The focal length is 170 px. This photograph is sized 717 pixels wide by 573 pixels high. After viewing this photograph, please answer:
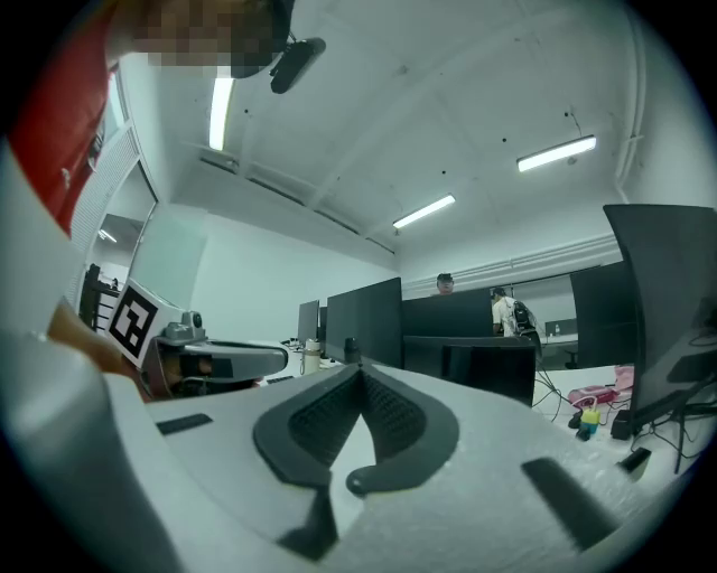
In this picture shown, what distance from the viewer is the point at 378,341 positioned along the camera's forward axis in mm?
612

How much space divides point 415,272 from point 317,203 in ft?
9.132

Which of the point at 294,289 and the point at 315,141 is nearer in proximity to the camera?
the point at 315,141

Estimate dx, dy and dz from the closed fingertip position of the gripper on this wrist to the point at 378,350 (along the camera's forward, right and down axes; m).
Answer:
(0.497, 0.076, 0.200)

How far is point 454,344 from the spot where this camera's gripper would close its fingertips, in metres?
0.591

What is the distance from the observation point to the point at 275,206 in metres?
2.965

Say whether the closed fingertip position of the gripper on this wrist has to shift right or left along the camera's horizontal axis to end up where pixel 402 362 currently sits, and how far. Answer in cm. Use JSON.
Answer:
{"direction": "right", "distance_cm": 14.6}

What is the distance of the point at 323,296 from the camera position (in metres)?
3.240

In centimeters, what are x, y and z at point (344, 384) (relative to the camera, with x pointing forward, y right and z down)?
(8.8, -0.9, 5.8)

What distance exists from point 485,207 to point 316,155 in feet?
10.620

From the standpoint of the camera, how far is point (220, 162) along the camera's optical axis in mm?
2243

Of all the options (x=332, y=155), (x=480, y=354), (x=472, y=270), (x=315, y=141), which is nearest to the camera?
(x=480, y=354)

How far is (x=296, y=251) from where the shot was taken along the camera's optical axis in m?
3.083

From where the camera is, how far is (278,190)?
301.6 cm

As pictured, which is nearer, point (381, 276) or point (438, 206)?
point (438, 206)

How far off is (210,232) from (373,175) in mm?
2919

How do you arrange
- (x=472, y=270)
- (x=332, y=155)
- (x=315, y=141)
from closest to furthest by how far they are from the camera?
(x=315, y=141), (x=332, y=155), (x=472, y=270)

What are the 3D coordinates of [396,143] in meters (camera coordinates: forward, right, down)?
(2.016, 0.528, -2.027)

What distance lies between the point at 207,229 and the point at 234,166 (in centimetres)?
111.7

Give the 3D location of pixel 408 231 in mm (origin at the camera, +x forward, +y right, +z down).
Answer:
(3993, 1205, -1293)

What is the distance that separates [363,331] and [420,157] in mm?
2751

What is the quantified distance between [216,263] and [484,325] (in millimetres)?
3223

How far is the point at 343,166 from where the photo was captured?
7.752 ft

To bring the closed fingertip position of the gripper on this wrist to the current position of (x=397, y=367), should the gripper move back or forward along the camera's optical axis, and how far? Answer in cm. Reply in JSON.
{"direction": "forward", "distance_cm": 40.5}

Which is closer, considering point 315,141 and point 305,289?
point 315,141

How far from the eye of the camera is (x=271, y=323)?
255.9cm

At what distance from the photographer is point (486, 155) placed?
1.766 metres
